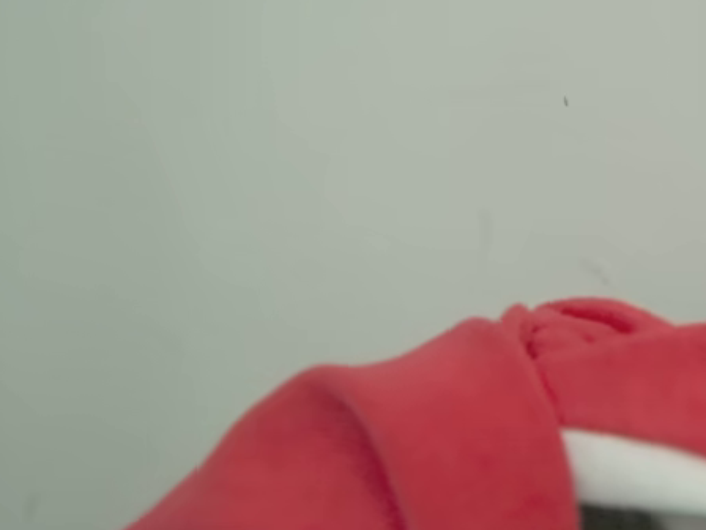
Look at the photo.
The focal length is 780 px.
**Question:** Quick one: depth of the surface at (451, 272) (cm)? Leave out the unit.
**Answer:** 74.8

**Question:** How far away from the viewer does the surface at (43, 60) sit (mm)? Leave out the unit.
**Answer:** 810

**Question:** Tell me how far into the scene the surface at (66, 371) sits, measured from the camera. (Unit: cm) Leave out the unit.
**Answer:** 87.8

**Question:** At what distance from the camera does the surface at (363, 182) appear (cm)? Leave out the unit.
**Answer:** 75.3

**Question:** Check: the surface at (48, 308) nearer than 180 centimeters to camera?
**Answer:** yes

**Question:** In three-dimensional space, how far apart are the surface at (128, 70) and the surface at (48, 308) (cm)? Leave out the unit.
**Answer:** 25.6

